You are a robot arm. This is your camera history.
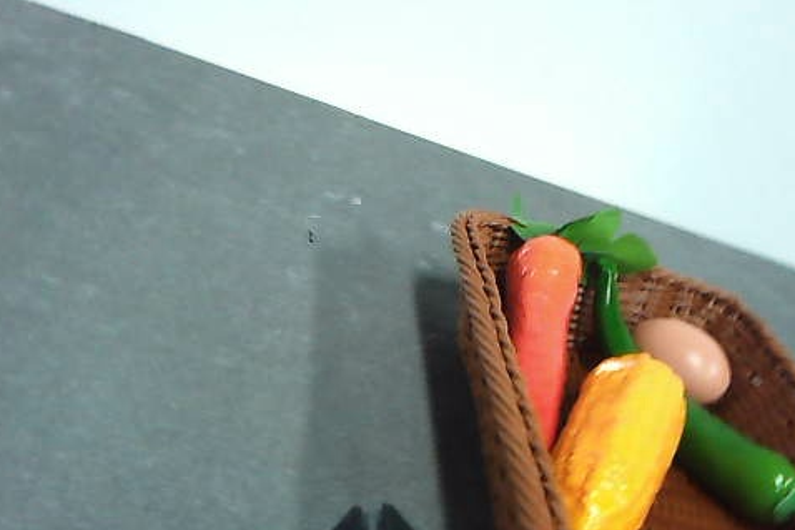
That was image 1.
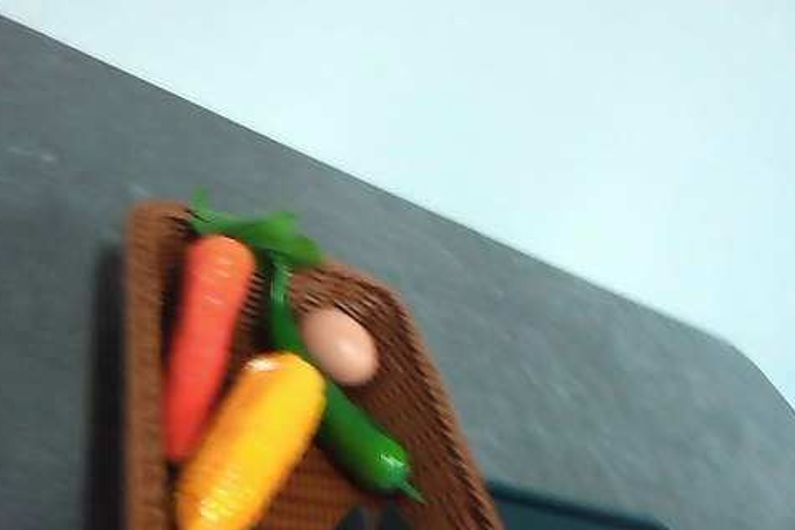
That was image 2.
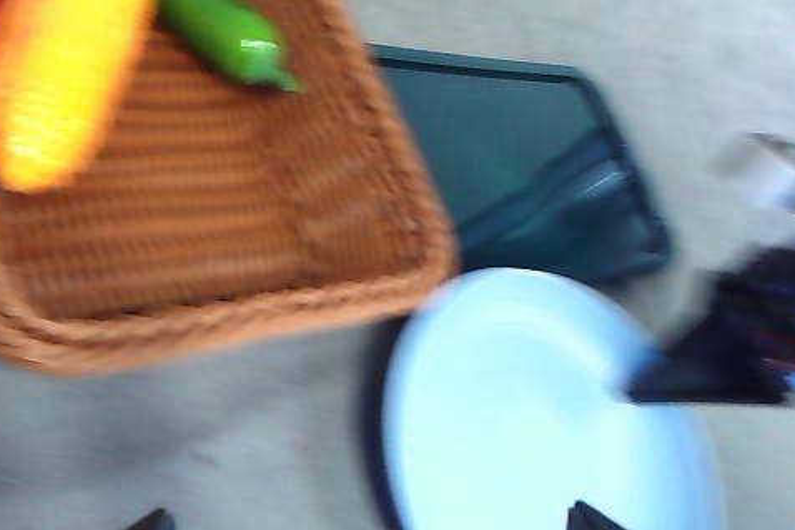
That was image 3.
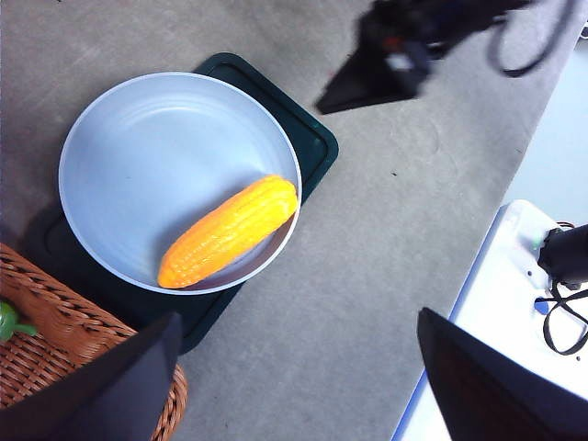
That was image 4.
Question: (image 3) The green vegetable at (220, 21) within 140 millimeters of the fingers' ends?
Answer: No

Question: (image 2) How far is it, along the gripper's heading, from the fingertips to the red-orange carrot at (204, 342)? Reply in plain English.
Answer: It's 266 millimeters.

